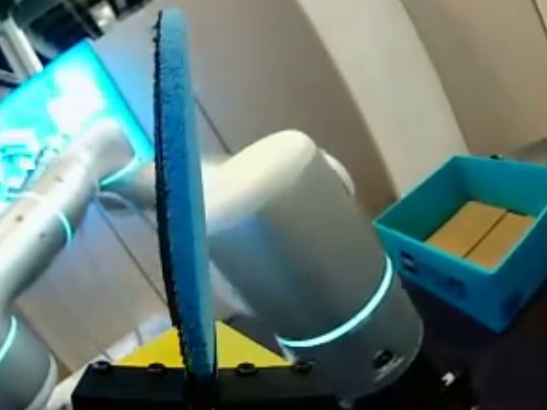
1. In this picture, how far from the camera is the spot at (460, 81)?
6.8 ft
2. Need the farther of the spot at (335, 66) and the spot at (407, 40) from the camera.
The spot at (407, 40)
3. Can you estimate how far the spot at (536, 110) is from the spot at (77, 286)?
9.7 ft
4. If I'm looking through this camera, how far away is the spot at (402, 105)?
6.4 ft
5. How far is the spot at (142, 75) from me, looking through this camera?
6.1 ft
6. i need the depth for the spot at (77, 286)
6.8 ft
